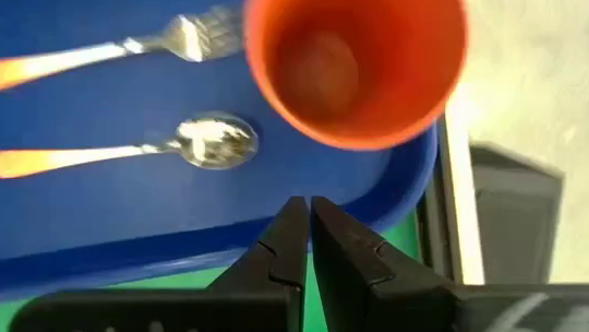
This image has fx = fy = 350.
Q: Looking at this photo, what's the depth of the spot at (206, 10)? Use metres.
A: 0.237 m from the camera.
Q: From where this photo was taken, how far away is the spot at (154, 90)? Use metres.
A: The camera is 0.240 m from the spot at (154, 90).
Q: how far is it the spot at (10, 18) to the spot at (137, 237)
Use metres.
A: Around 0.171 m.
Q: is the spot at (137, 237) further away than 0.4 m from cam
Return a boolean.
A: False
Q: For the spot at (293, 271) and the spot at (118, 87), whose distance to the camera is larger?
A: The more distant is the spot at (118, 87).
